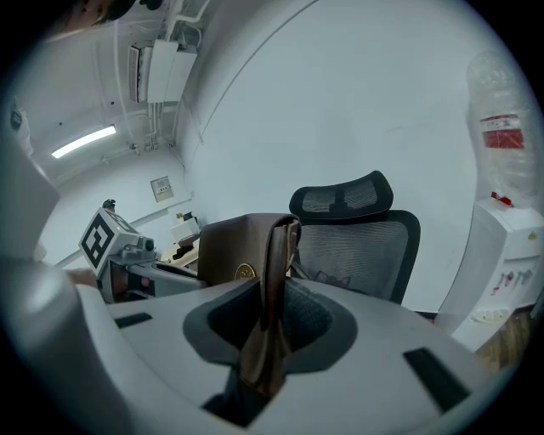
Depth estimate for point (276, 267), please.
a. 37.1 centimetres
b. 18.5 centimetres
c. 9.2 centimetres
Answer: c. 9.2 centimetres
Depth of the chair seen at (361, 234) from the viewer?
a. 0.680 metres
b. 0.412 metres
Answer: b. 0.412 metres
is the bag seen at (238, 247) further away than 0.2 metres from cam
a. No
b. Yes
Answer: a. No
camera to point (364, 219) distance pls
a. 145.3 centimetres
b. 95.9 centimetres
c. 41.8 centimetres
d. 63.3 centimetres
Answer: c. 41.8 centimetres
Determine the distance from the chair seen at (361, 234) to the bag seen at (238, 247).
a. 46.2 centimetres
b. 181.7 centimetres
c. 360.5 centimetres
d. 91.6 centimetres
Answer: a. 46.2 centimetres
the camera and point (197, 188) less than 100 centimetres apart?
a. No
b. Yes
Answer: a. No
